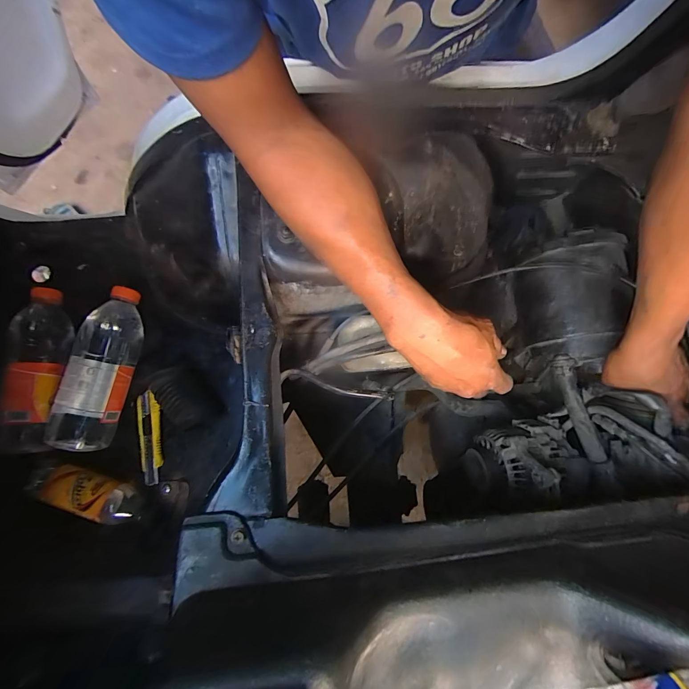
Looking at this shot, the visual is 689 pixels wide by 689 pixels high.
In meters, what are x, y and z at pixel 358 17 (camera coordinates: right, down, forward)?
(0.009, -0.216, 0.227)

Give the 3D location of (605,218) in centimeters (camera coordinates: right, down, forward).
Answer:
(42.7, -20.6, 56.2)

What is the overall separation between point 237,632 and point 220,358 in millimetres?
367

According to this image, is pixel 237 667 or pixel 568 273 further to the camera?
pixel 568 273

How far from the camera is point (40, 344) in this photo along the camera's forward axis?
522mm

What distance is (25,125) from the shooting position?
1.961 feet

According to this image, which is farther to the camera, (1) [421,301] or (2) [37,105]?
(2) [37,105]

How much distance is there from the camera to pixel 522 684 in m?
0.273

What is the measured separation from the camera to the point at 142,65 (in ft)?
4.510

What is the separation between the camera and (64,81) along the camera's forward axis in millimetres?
619

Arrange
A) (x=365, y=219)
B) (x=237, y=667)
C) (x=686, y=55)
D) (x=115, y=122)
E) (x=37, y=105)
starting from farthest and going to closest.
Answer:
(x=115, y=122)
(x=37, y=105)
(x=686, y=55)
(x=365, y=219)
(x=237, y=667)

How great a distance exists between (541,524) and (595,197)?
0.542 meters

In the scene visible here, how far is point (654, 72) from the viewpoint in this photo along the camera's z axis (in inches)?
15.21

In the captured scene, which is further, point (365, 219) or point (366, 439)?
point (366, 439)

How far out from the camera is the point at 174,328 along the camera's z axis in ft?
1.910

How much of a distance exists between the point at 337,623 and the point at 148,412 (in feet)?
1.381

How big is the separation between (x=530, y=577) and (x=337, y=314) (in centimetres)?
38.1

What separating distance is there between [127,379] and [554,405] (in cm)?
73.2

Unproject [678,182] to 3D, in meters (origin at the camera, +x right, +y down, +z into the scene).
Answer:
(0.262, -0.127, 0.269)

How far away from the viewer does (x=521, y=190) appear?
0.623 meters

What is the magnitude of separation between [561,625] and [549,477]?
6.13 inches

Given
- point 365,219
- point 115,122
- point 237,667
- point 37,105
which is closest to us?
point 237,667

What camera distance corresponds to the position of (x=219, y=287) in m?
0.466
